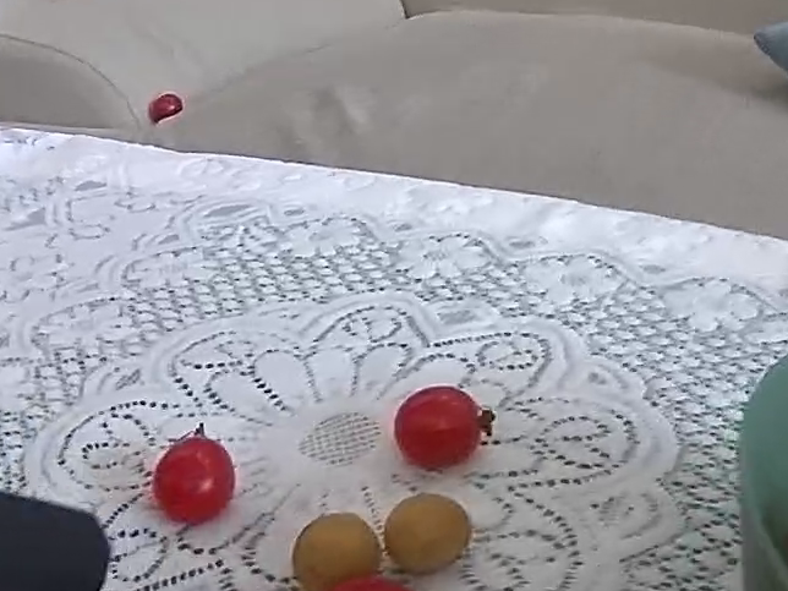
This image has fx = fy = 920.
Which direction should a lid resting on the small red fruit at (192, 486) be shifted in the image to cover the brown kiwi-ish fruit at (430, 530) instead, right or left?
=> right
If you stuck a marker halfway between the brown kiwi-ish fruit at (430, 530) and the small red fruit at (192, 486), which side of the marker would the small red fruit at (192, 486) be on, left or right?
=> left
